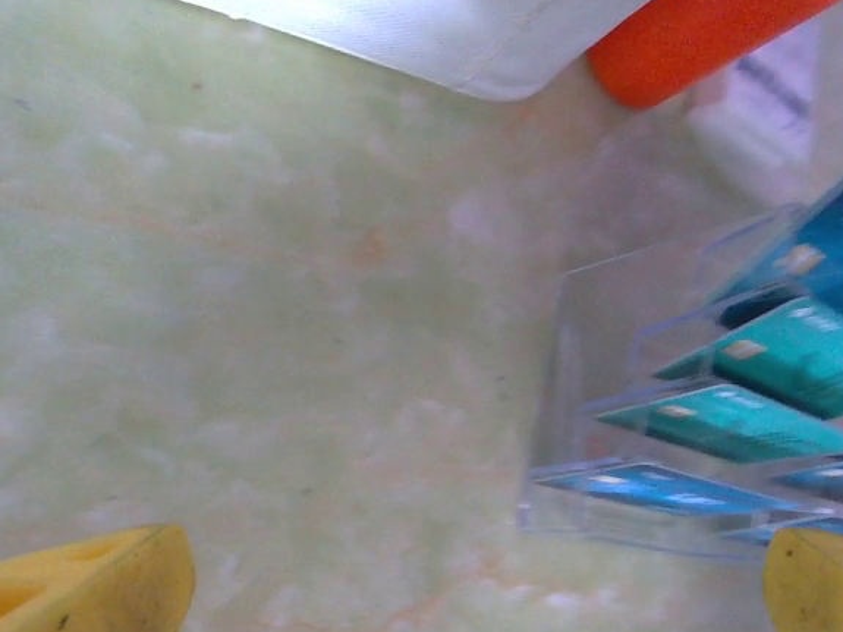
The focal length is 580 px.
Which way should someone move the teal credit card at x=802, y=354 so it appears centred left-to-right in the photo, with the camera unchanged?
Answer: left
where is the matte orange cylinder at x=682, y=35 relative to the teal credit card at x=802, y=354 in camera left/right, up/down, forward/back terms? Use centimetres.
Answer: 2.0cm to the left / 12.4cm up / 4.7cm forward
